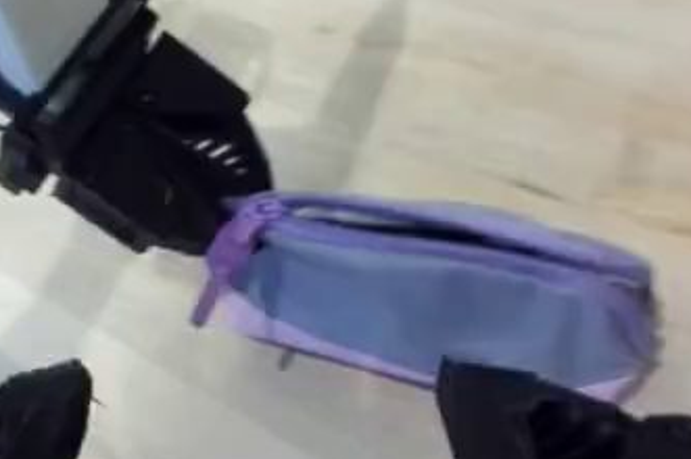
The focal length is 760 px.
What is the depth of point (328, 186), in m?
0.460
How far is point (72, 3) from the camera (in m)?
0.309
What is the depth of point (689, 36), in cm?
40.3
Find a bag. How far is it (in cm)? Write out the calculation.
Location: (376, 284)
Edges: (208, 276), (654, 311)
Span in pixels = sqrt((654 - 208)^2 + (311 - 276)^2) = 447 px
True span ≈ 20.6 cm
Distance from the camera = focal length * true span / span in pixels = 760 * 20.6 / 447 = 35.0 cm
